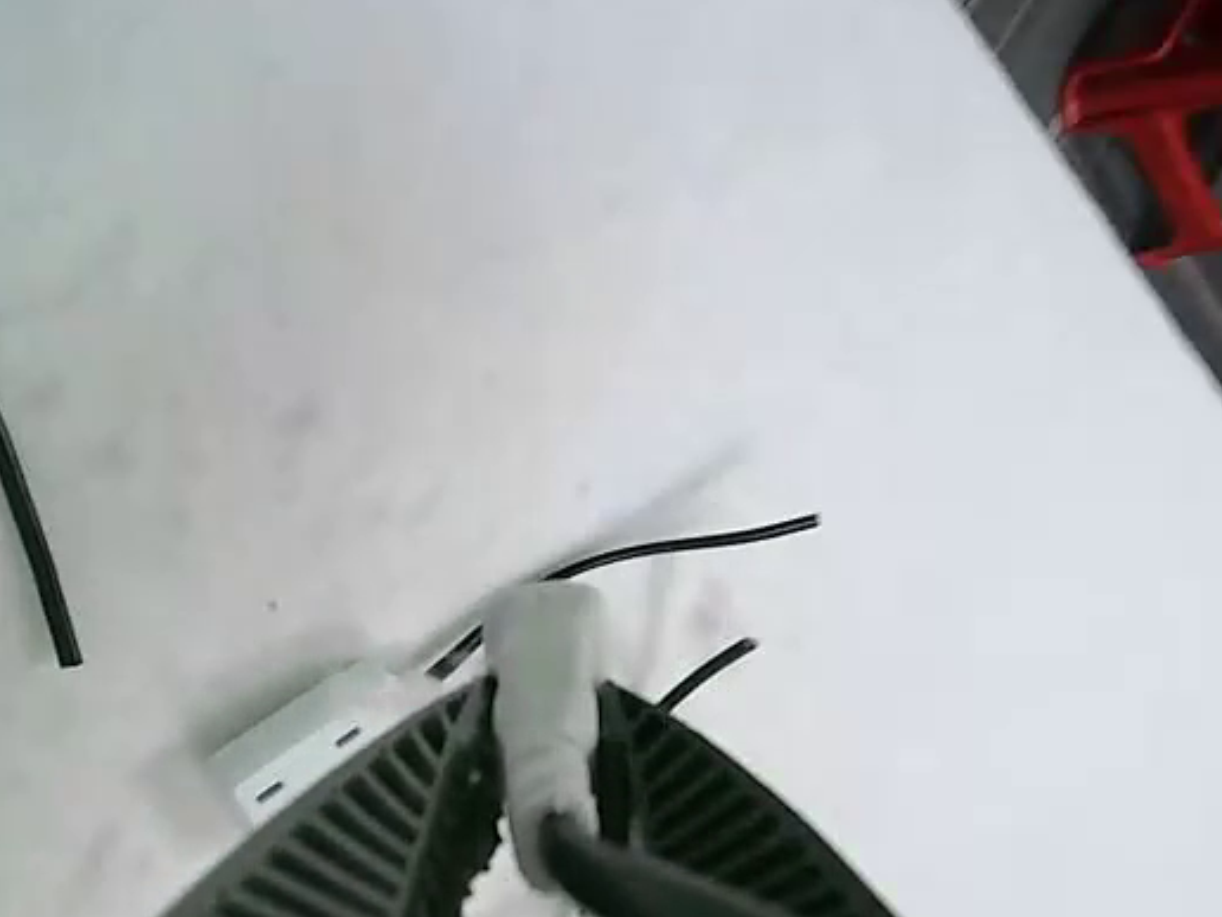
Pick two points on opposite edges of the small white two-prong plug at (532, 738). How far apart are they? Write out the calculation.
Actual size: about 1.1 cm
Endpoints: (496, 738), (597, 738)
Apparent size = 597 - 496 = 101 px
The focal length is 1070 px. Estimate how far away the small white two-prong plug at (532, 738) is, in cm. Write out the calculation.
Distance = focal length * actual size / apparent size = 1070 * 1.1 / 101 = 11.7 cm
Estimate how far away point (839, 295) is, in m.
0.368
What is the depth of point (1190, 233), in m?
1.554
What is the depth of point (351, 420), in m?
0.286
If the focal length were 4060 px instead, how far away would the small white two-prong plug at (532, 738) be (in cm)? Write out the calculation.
Distance = focal length * actual size / apparent size = 4060 * 1.1 / 101 = 44.2 cm
